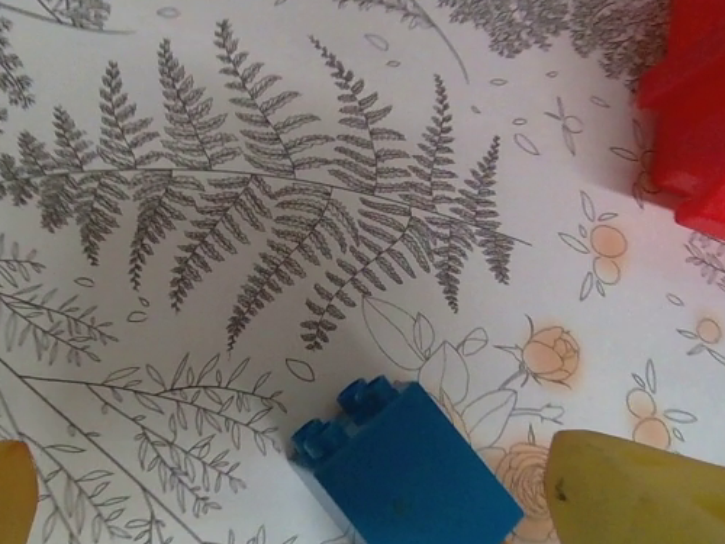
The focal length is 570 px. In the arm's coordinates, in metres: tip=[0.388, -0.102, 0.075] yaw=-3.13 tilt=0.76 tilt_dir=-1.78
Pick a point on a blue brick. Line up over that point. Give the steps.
Blue brick: pixel (419, 496)
Where the gripper would land: (244, 450)
Gap right in the picture ~ 0.035 m
Gap up in the picture ~ -0.009 m
Picture right, in the arm's axes = (cos(yaw), sin(yaw)) = (cos(-3.13), sin(-3.13)) = (-1.000, -0.012)
Picture up, in the arm's axes = (-sin(yaw), cos(yaw)) = (0.012, -1.000)
Move = gap right * picture right + gap up * picture up = 0.035 * (-1.000, -0.012) + (-0.009) * (0.012, -1.000) = (-0.035, 0.009) m
Target = tip + move = (0.388, -0.102) + (-0.035, 0.009) = (0.353, -0.093) m
Length of the move = sqrt((-0.035)**2 + 0.009**2) = 0.036 m
Lined up before moving (within 0.02 m)? 0.036 >= 0.02, so no
